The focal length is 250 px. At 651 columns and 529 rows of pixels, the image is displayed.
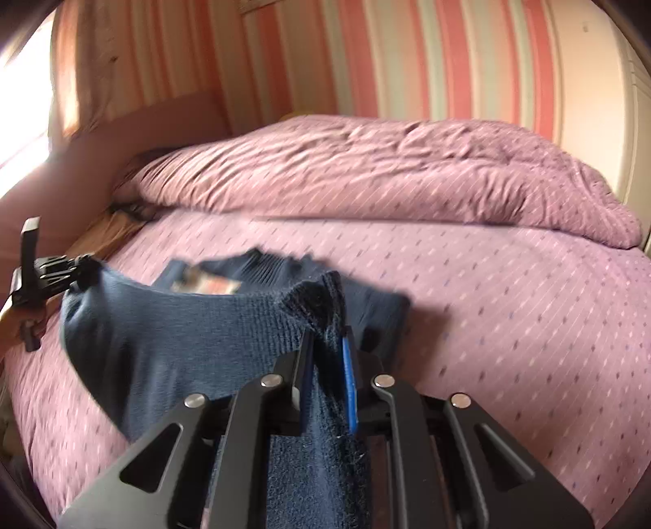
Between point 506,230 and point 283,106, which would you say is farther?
point 283,106

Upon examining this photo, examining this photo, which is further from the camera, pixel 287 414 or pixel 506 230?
pixel 506 230

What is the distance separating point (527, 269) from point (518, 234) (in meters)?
0.134

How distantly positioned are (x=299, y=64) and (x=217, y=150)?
0.934 meters

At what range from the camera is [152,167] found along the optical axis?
777 mm

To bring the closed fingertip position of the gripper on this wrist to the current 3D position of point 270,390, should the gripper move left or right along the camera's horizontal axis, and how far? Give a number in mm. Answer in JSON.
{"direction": "left", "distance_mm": 18}

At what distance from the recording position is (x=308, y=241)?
51.2cm

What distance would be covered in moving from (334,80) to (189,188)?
104.3 cm

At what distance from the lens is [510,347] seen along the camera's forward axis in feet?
0.831

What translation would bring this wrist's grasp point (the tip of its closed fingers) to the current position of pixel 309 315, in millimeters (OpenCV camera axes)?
(-10, -11, 0)

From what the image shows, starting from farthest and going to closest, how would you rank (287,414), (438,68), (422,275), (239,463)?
1. (438,68)
2. (422,275)
3. (287,414)
4. (239,463)

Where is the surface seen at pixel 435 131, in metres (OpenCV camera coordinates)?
(0.300, -0.376, 0.569)

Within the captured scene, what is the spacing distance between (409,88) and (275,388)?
144.5 centimetres

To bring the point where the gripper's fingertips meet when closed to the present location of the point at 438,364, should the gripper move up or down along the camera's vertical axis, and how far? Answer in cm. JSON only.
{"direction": "down", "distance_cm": 8.0}

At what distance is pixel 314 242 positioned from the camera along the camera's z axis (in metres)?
0.505

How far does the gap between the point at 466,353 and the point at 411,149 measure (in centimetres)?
49.0

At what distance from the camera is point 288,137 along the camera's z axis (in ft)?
2.116

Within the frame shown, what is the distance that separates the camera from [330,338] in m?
0.120

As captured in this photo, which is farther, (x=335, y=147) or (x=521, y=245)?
(x=335, y=147)

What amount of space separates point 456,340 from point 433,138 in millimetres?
530

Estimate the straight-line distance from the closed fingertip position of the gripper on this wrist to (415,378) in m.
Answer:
0.190

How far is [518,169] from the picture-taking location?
43.0 centimetres

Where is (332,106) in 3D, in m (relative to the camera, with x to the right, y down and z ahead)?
(0.037, -0.934, 1.240)

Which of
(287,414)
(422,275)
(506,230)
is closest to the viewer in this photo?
(287,414)

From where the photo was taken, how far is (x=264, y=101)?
52.46 inches

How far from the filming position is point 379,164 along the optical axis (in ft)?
1.716

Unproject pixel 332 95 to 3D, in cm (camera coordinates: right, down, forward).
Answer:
(3.6, -98.9, 119.3)
